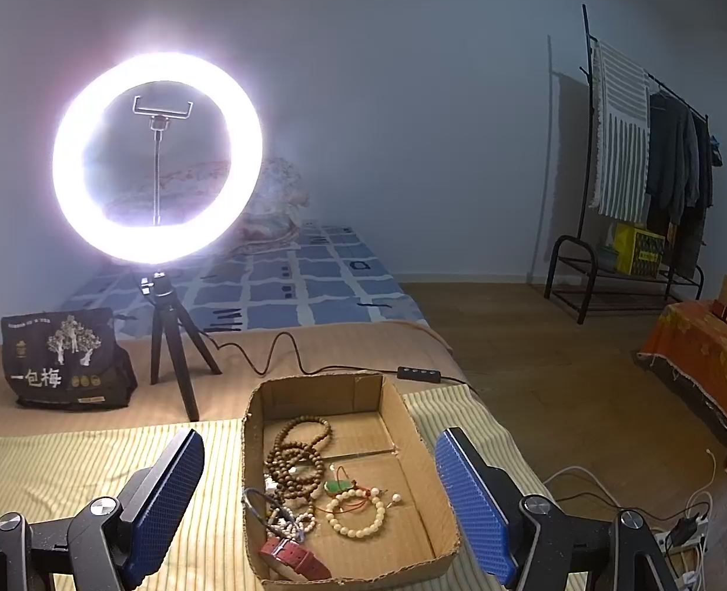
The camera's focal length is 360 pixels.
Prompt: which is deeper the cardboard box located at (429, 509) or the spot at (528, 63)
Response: The spot at (528, 63).

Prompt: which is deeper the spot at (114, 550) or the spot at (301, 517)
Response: The spot at (301, 517).

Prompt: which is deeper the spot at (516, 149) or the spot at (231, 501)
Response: The spot at (516, 149).

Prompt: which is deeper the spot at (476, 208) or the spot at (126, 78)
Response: The spot at (476, 208).

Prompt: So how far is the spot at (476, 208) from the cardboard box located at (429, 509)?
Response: 178.1 cm.

